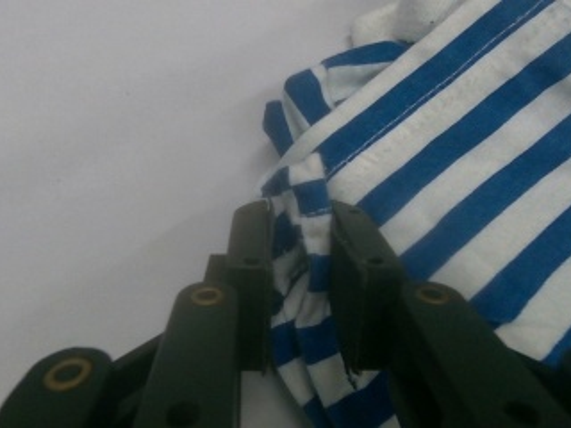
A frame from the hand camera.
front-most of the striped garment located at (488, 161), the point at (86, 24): the striped garment located at (488, 161)
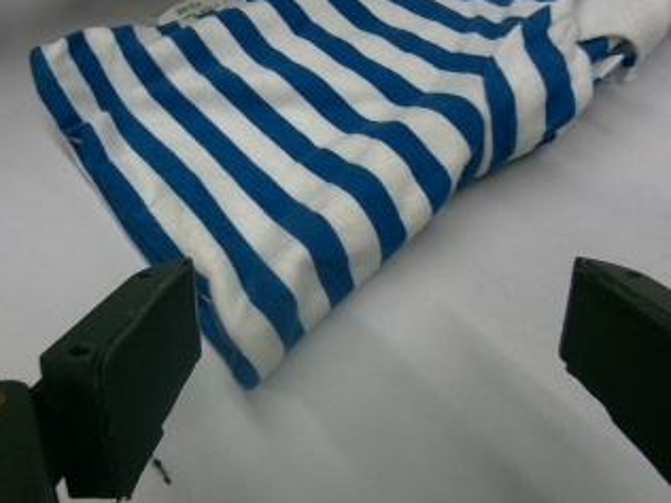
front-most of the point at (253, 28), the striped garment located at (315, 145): the striped garment located at (315, 145)
